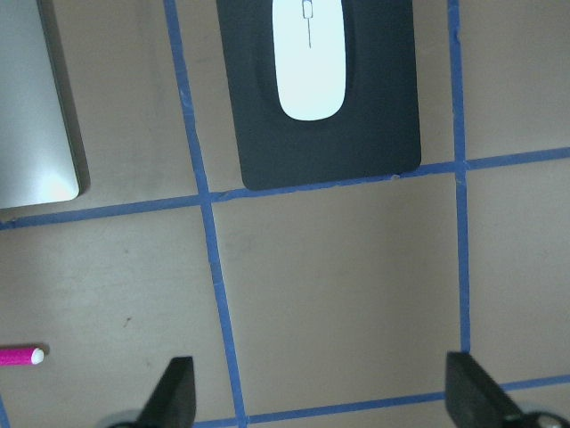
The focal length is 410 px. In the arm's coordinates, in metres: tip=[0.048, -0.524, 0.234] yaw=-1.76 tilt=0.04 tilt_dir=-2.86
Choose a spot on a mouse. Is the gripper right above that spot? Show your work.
Mouse: at (309, 49)
Where the gripper would land: (295, 239)
Error right in the image ≈ 0.013 m
Error up in the image ≈ 0.166 m
Image right, in the arm's axes = (cos(yaw), sin(yaw)) = (cos(-1.76), sin(-1.76)) = (-0.188, -0.982)
Image up, in the arm's axes = (-sin(yaw), cos(yaw)) = (0.982, -0.188)
Move = error right × image right + error up × image up = 0.013 × (-0.188, -0.982) + 0.166 × (0.982, -0.188) = (0.161, -0.044) m
New position = tip + move = (0.048, -0.524) + (0.161, -0.044) = (0.209, -0.568) m
Length of the move = √(0.161² + (-0.044)²) = 0.167 m
Lined up (within 0.02 m)? 0.167 ≥ 0.02, so no
